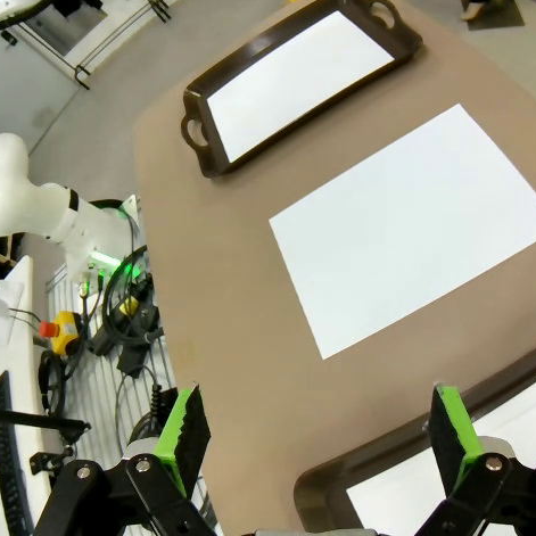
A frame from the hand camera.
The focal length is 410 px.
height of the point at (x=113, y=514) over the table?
0.332 m.
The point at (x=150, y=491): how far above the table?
0.334 m.
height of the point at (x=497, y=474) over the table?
0.302 m.
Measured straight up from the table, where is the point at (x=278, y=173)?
0.000 m.
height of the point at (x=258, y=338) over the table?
0.000 m.
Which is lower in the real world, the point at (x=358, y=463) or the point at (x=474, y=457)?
The point at (x=358, y=463).
